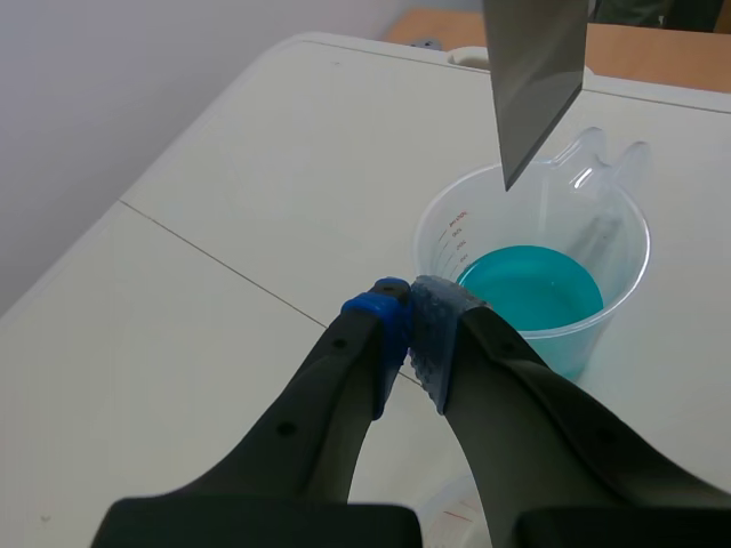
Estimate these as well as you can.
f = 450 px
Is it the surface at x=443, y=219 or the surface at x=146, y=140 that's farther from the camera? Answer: the surface at x=146, y=140
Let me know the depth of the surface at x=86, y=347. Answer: around 351 mm
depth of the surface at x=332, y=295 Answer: around 308 mm
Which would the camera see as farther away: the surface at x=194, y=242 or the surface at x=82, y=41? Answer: the surface at x=82, y=41
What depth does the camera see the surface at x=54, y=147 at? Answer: around 499 mm
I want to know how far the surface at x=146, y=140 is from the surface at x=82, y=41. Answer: around 124 mm
